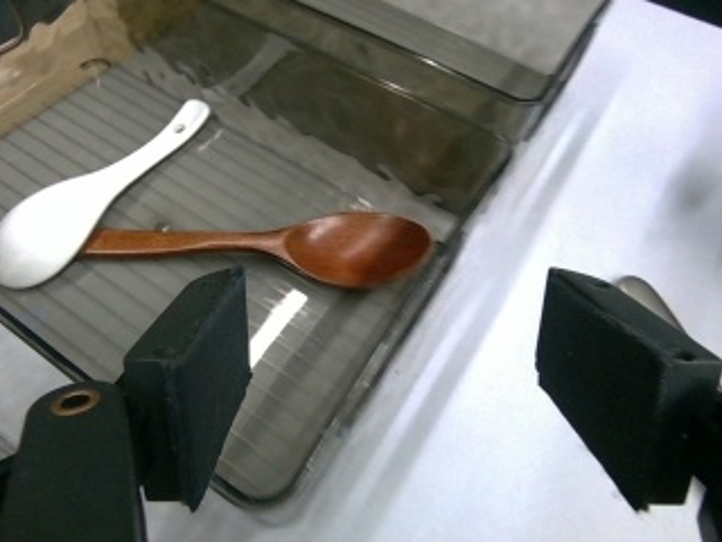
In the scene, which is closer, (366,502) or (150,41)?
(366,502)

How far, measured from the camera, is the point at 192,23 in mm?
247

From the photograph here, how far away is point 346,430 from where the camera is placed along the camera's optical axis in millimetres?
200

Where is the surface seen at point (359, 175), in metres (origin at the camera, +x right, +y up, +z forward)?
(-0.001, 0.052, 0.266)

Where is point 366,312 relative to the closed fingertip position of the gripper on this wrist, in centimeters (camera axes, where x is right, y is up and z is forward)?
(-0.5, -1.2, 11.3)

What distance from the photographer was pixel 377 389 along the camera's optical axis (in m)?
0.21

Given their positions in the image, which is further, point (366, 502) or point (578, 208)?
point (578, 208)

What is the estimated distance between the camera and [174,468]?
0.07 meters

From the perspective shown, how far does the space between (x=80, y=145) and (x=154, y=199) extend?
5.9 cm

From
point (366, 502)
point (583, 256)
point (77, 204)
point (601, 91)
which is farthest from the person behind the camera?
point (601, 91)

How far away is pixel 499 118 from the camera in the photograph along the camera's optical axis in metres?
0.20

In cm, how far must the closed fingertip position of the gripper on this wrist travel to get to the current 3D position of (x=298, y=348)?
11.1

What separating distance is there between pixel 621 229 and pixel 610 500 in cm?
14.3

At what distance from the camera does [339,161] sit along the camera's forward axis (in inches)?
10.55

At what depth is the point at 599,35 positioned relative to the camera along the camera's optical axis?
36.5cm

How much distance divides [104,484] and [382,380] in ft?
0.55

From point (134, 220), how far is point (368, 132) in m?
0.12

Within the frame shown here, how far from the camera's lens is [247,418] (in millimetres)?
199

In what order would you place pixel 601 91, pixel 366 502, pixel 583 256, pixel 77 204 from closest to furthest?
pixel 366 502 → pixel 77 204 → pixel 583 256 → pixel 601 91

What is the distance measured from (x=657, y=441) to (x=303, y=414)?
0.15 metres

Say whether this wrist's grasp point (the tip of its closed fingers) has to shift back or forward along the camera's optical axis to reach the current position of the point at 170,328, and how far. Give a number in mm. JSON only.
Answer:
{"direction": "back", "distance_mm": 37}

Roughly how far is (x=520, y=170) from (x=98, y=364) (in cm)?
24.0

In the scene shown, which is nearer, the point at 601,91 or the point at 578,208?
the point at 578,208

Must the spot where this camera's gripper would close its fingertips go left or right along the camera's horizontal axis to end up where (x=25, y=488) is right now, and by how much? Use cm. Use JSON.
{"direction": "left", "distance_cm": 4.3}

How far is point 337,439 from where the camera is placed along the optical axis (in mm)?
198

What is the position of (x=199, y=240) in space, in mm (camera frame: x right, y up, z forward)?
(-75, 14, 227)

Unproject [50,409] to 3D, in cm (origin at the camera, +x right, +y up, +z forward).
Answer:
(-4.1, -1.8, 6.4)
